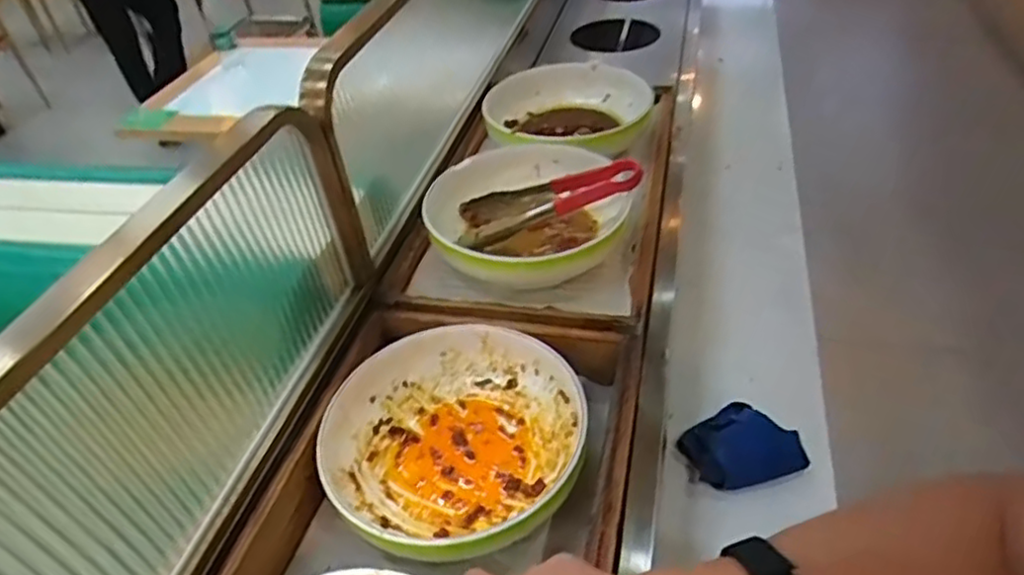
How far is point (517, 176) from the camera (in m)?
0.771
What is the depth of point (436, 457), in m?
0.616
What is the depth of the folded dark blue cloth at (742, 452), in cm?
79.8
